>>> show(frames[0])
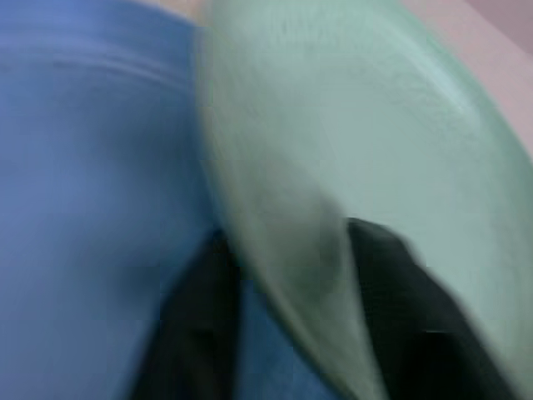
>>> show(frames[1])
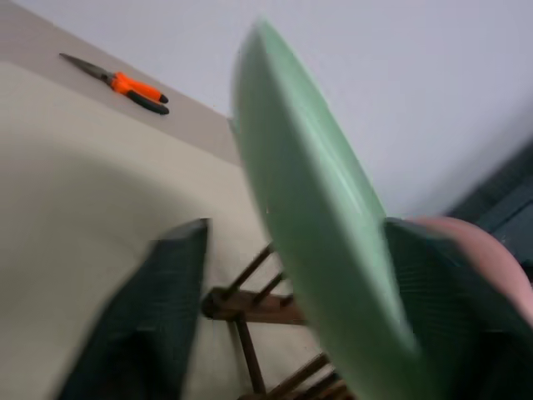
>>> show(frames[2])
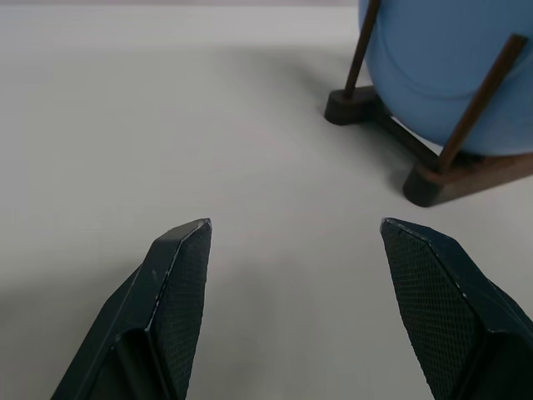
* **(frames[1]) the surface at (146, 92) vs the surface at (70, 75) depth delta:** 8 centimetres
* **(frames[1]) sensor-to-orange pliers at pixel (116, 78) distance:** 48 centimetres
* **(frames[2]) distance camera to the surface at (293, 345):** 10 centimetres
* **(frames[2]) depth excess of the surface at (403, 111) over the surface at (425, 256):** 14 centimetres
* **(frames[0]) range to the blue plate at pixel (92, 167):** 11 centimetres
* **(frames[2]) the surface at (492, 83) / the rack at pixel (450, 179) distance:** 6 centimetres
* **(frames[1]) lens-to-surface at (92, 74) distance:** 47 centimetres
